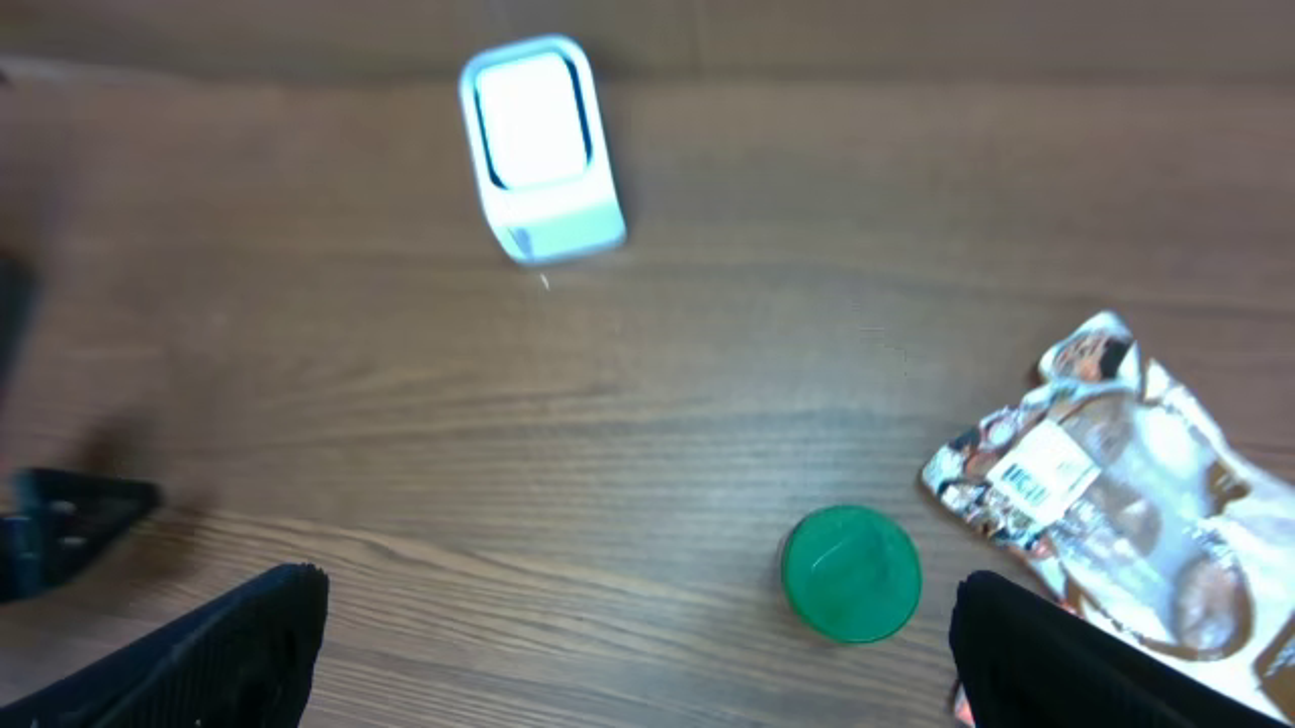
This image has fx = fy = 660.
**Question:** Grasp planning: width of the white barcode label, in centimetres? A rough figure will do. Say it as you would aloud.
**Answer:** five centimetres

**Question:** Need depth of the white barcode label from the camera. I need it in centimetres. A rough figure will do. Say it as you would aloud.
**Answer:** thirty-six centimetres

